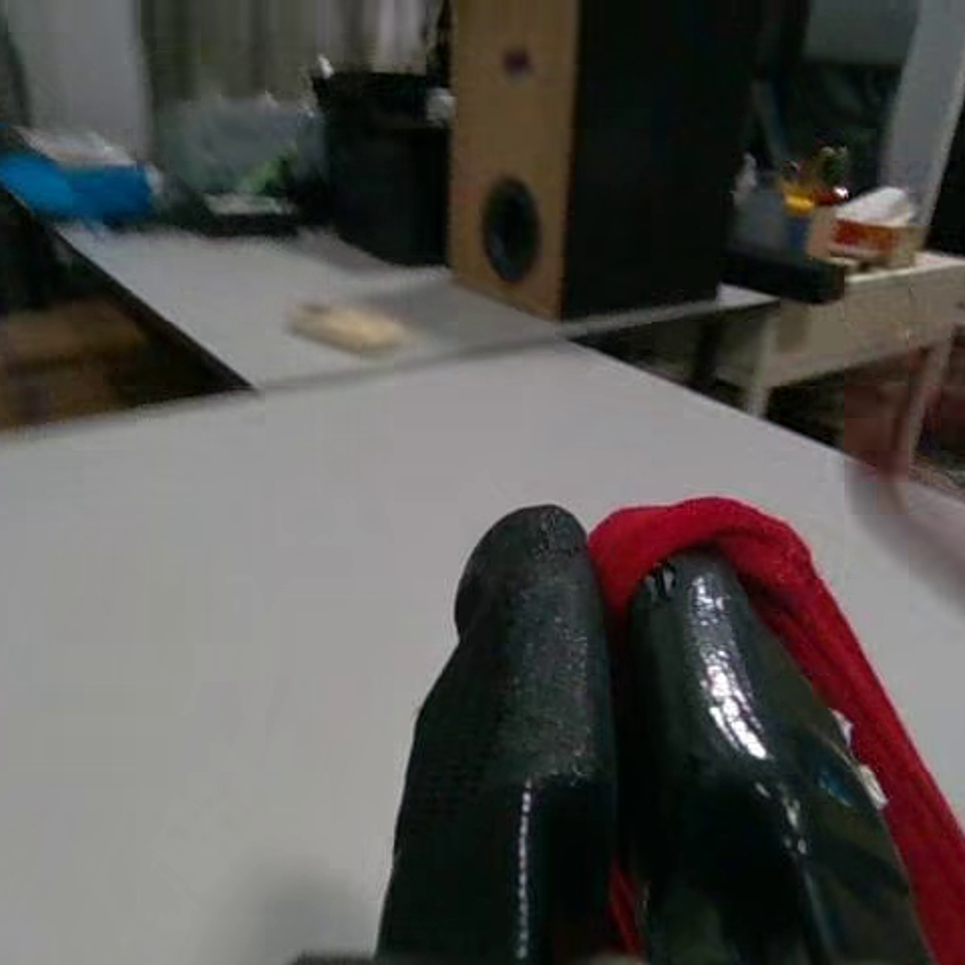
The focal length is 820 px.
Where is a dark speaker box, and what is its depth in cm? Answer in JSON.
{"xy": [573, 141], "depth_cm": 79.9}
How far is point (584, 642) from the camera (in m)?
0.067
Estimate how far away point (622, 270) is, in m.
0.892
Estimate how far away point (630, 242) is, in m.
0.883
